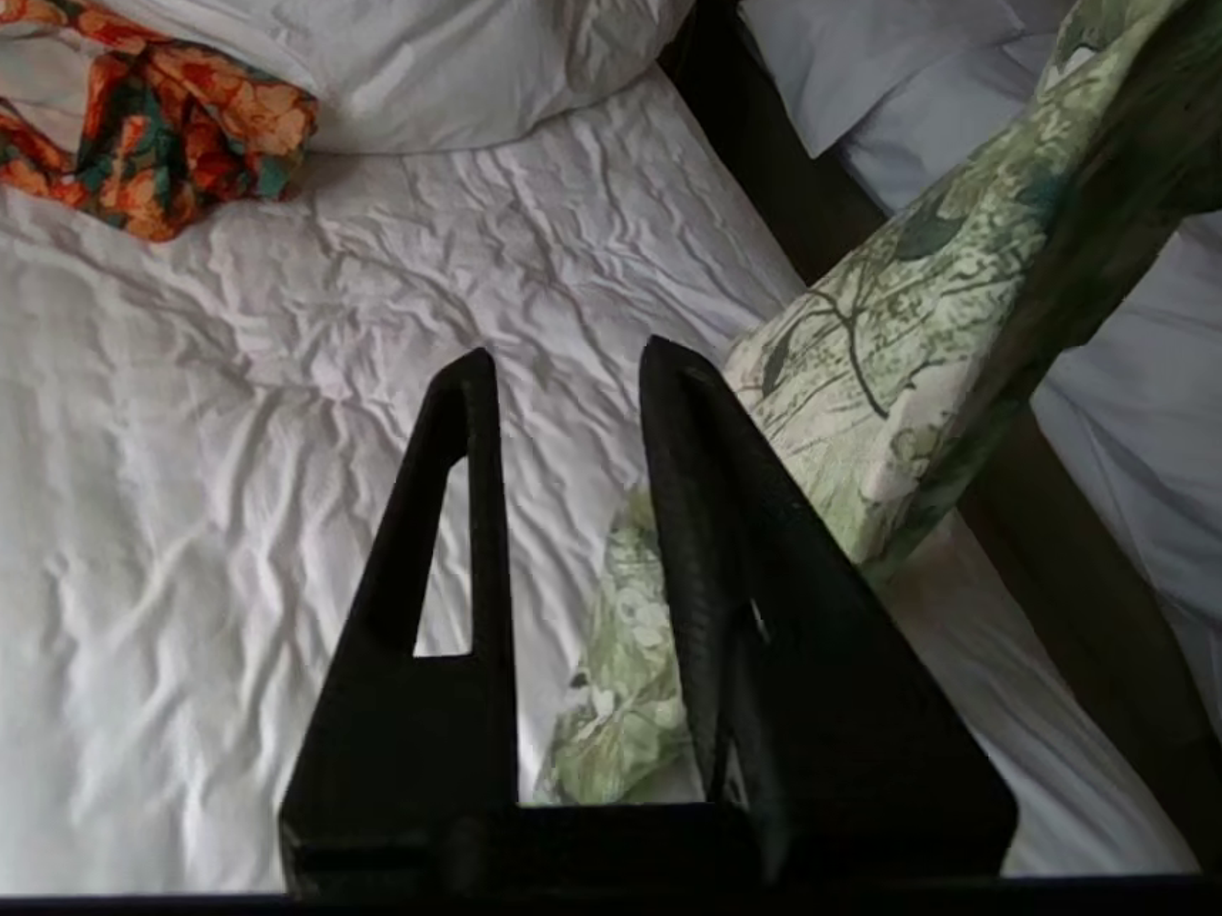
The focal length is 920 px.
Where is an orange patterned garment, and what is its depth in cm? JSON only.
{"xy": [110, 116], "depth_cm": 91.7}
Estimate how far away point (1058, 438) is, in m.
1.44
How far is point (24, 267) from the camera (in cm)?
89.2
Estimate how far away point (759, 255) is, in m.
1.15
